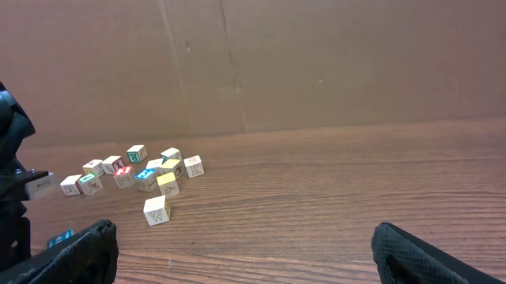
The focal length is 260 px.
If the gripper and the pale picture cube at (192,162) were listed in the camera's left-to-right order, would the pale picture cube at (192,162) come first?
yes

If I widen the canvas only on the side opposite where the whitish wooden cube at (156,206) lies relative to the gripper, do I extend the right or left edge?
right

